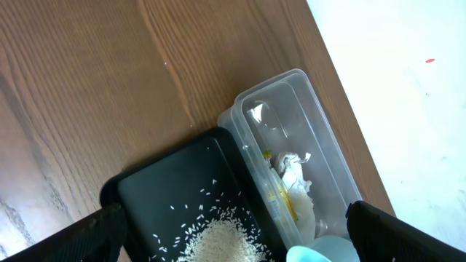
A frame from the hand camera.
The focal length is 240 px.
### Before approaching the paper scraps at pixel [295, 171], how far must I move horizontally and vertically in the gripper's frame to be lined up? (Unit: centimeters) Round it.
right: 10 centimeters and down: 16 centimeters

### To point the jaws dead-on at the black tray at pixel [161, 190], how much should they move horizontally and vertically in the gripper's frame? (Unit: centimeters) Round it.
left: 10 centimeters and down: 15 centimeters

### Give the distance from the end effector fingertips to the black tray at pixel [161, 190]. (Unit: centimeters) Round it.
approximately 27 centimeters

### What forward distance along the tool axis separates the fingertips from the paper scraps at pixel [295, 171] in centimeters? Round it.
approximately 25 centimeters

